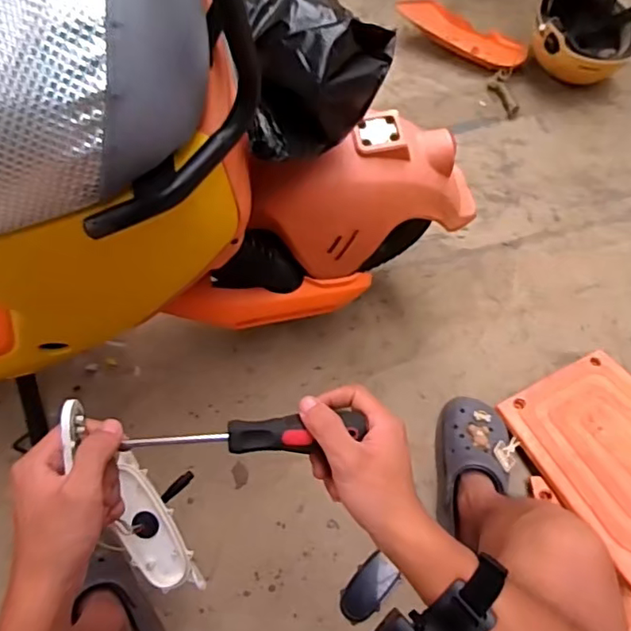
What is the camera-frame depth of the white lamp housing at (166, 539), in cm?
52.8
